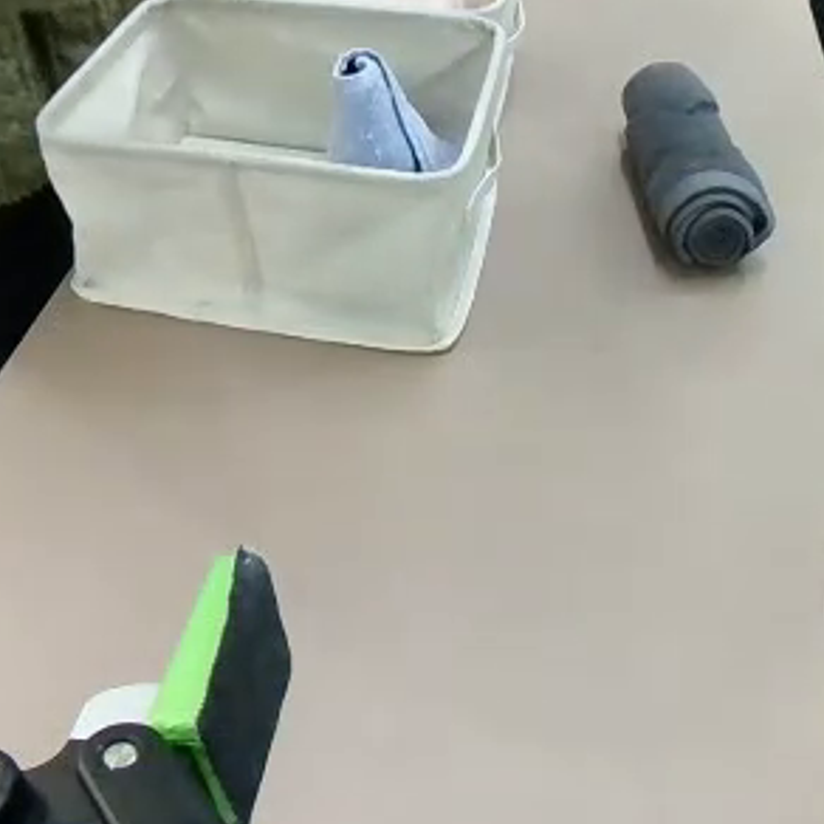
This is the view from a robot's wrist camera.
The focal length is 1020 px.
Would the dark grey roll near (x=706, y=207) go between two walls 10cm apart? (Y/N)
Y
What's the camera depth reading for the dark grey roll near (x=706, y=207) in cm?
70.1cm, roughly.
